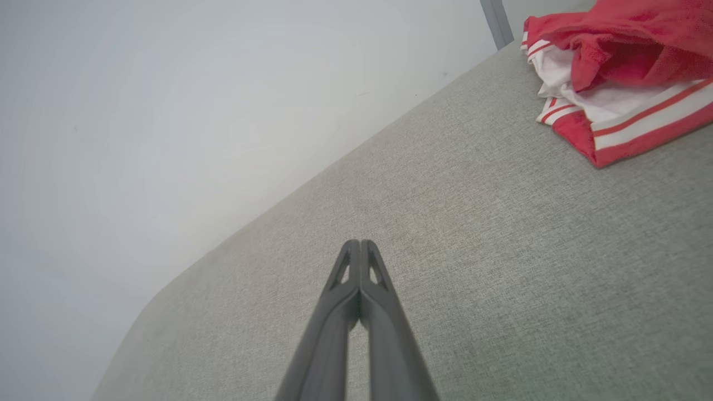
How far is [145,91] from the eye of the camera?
19.10 inches

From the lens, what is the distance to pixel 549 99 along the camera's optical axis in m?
0.226

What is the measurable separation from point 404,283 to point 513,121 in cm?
16.7

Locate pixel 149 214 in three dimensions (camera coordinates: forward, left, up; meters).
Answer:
(0.624, 0.476, -0.032)

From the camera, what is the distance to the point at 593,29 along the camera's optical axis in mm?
167

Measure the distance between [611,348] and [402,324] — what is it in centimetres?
11.4

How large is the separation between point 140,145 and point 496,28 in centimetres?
72.8

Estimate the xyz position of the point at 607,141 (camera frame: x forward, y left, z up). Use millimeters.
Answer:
(155, -145, 34)

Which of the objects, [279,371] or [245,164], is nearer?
[279,371]

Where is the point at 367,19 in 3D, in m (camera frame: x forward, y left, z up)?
(0.483, -0.021, 0.321)

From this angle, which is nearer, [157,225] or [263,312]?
[263,312]

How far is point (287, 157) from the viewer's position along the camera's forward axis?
1.979 feet

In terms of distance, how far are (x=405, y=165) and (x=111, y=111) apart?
55.7 centimetres

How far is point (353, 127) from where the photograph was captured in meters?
0.585

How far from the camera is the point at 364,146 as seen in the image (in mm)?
402

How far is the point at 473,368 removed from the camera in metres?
0.140

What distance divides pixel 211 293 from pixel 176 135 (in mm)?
339

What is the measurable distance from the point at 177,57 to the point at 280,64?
17.3 centimetres

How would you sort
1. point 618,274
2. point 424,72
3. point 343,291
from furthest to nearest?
point 424,72, point 618,274, point 343,291

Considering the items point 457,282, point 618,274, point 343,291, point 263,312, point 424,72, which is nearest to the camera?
point 343,291

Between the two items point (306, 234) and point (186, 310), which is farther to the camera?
point (186, 310)

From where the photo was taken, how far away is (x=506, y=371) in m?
0.132

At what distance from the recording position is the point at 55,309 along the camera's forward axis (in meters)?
0.753
